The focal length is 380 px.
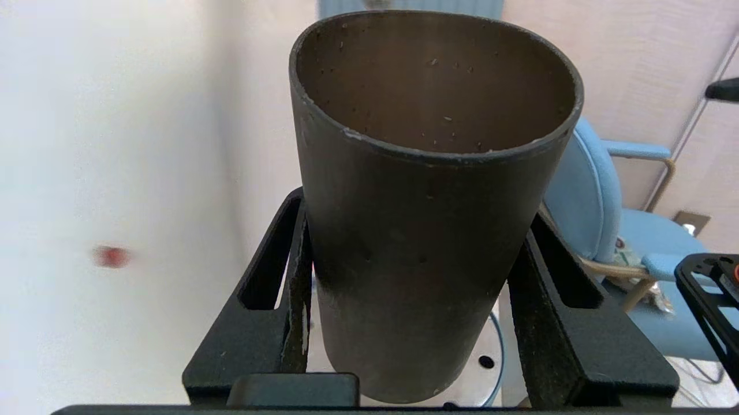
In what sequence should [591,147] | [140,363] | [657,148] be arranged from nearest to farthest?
[140,363] < [591,147] < [657,148]

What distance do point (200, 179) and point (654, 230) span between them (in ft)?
4.200

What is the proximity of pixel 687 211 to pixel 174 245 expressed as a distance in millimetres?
1517

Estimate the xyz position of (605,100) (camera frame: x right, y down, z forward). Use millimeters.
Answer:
(656, -318, 1055)

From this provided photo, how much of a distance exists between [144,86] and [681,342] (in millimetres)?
981

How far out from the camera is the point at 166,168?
12.9 centimetres

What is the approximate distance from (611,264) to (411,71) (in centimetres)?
68.7

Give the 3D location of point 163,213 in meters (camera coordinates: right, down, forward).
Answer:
(-0.075, 0.000, 0.136)

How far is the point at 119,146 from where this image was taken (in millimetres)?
120

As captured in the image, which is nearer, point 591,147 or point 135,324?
point 135,324

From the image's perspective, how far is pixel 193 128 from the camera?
0.424 feet

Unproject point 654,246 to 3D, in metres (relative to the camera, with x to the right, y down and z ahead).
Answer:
(0.754, 0.089, 1.003)

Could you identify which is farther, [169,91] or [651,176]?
[651,176]

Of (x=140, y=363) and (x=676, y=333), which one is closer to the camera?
(x=140, y=363)

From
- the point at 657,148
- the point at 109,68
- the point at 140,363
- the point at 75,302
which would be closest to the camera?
the point at 109,68

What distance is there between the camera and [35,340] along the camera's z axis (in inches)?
5.99

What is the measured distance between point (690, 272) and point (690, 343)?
1.537 feet

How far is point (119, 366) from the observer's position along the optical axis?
0.168 meters

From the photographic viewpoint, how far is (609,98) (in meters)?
1.049

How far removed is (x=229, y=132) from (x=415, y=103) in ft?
0.230

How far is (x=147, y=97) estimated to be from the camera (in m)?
0.117

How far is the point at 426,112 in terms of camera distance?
11.9cm

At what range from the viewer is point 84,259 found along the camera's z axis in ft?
0.441
